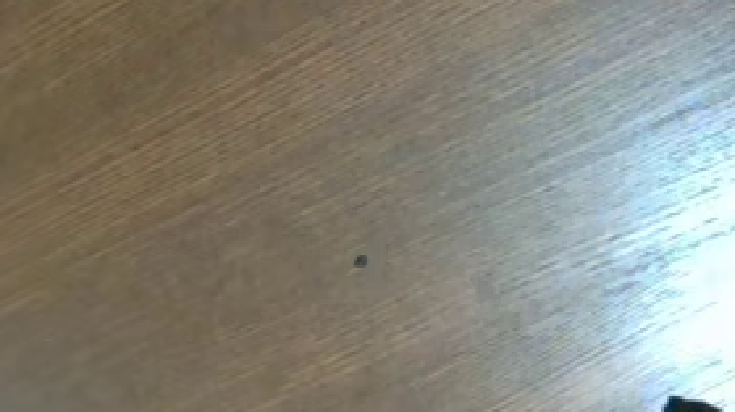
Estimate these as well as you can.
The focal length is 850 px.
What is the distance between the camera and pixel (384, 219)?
309 millimetres
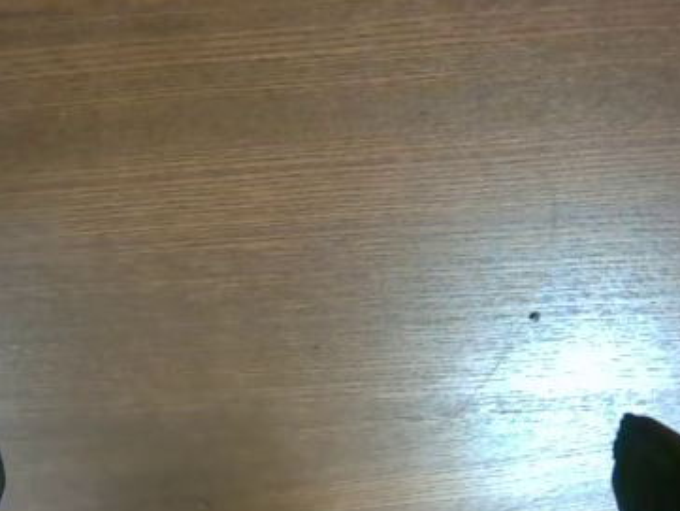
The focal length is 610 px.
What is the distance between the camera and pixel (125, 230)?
252 millimetres
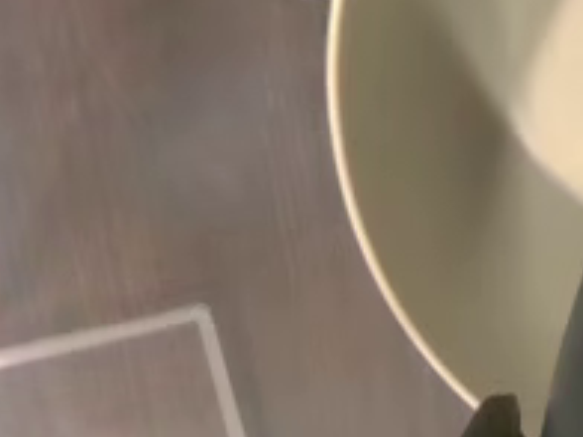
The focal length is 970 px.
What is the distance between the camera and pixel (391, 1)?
202 millimetres
